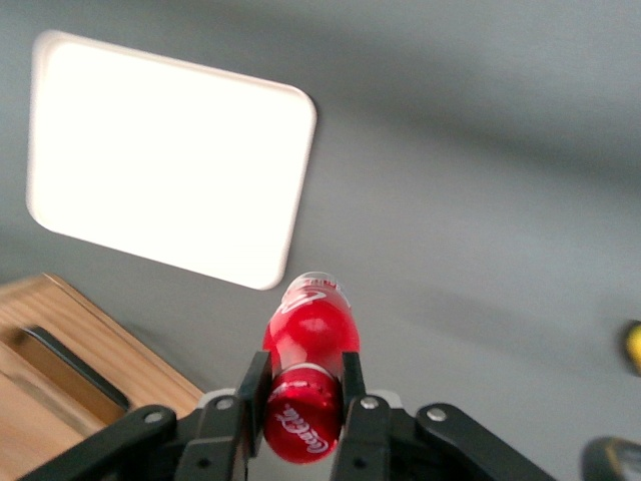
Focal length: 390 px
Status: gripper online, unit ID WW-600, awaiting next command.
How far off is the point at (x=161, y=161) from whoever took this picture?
50.9 centimetres

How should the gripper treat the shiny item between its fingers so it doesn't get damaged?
Hold it firmly enough not to drop it, but don't squeeze hard enough to dent it.

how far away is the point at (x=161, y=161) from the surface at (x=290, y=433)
46.6 centimetres

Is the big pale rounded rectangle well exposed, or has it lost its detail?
Overexposed, with no detail

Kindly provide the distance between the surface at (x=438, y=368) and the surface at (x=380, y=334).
9.1 centimetres

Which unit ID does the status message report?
WW-600

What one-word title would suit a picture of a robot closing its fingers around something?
Grasp

